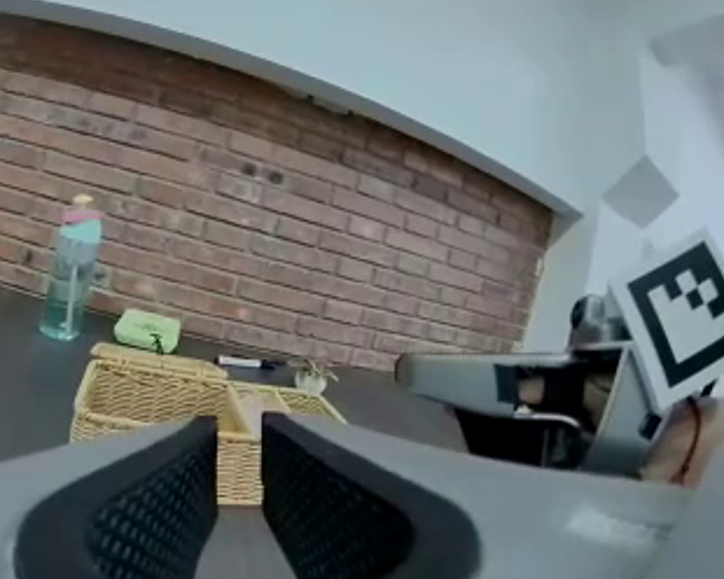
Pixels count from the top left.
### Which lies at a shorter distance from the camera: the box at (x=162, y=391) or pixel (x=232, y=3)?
The box at (x=162, y=391)

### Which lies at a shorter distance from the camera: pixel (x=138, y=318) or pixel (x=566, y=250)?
Pixel (x=138, y=318)

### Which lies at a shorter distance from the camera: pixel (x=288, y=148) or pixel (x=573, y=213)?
Pixel (x=288, y=148)

